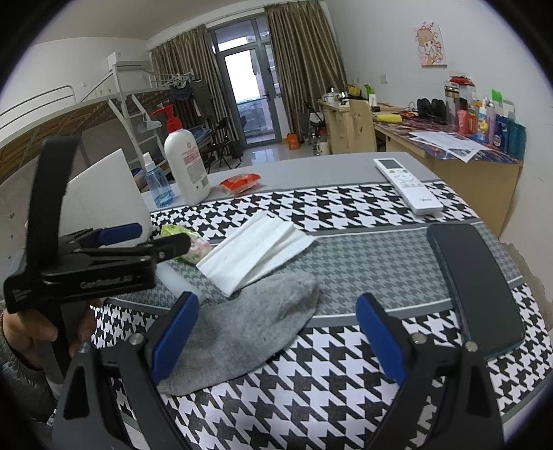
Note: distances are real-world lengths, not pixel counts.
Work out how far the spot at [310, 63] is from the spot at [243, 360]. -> Best guess: 390.7 cm.
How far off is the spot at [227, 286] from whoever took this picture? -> Looks like 19.5 cm.
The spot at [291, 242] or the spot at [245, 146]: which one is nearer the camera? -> The spot at [291, 242].
